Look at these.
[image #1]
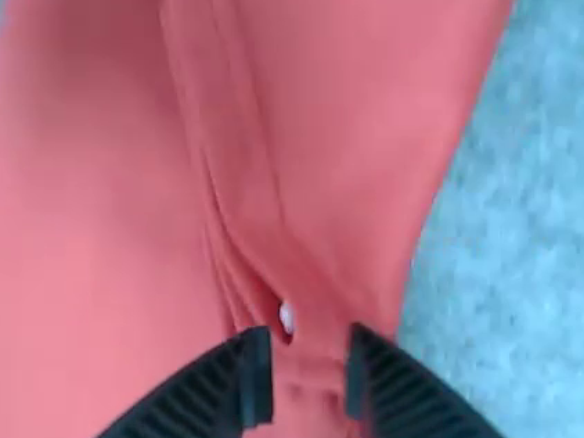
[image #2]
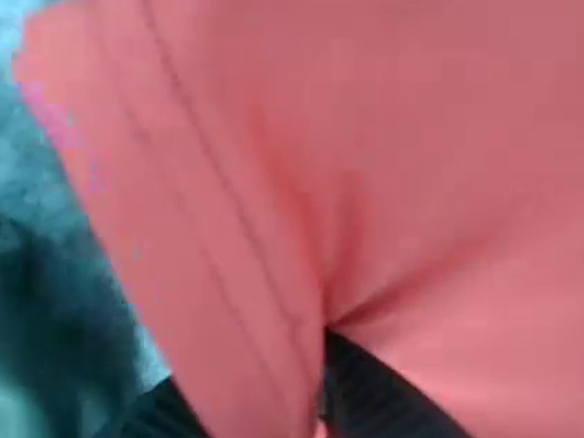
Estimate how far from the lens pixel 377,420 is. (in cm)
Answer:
9.9 cm
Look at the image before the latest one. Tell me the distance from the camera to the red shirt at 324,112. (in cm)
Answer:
16.8 cm
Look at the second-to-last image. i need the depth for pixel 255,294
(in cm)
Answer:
17.8 cm
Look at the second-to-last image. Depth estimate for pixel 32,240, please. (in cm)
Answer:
18.6 cm
